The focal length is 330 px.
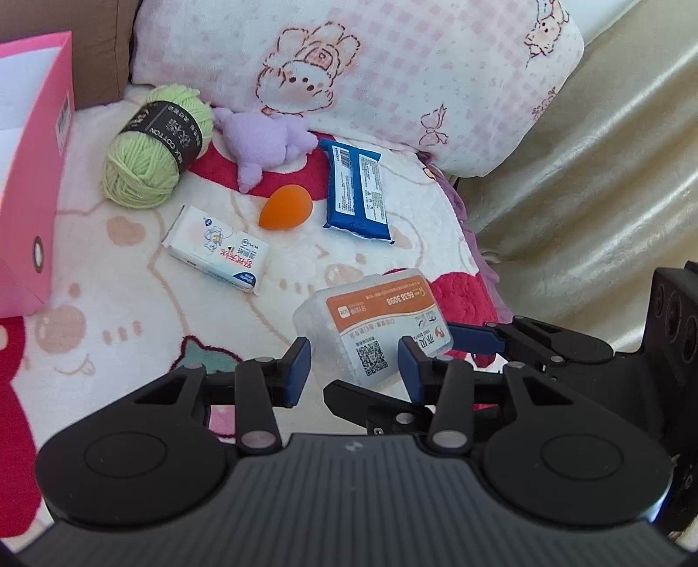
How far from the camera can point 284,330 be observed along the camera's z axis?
26.5cm

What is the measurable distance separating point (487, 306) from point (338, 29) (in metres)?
0.383

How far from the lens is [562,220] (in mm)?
628

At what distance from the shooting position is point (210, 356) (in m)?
0.224

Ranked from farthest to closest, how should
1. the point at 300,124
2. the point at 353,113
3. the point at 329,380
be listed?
the point at 353,113 → the point at 300,124 → the point at 329,380

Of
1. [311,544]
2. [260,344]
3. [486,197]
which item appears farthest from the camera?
[486,197]

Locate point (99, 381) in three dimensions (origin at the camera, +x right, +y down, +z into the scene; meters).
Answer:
(-0.180, 0.081, 0.170)

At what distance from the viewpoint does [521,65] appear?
36.6 cm

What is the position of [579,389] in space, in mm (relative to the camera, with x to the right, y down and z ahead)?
(108, 57, 119)

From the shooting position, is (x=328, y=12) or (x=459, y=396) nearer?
(x=459, y=396)

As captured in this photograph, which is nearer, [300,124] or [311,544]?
[311,544]

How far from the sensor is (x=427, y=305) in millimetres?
189

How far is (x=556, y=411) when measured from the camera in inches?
2.40

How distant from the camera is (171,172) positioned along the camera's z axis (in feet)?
0.724

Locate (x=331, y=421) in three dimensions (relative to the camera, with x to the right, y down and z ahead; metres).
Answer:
(-0.016, 0.125, 0.247)

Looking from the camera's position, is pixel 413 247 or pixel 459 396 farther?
pixel 413 247

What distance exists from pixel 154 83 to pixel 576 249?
758 millimetres

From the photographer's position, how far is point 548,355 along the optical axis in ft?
0.484

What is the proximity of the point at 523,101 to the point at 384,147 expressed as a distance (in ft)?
0.852

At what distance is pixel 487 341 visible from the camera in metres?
0.193

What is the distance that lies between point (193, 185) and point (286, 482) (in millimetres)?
288

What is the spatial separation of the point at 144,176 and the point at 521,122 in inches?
22.51

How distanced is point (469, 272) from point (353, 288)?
295 millimetres
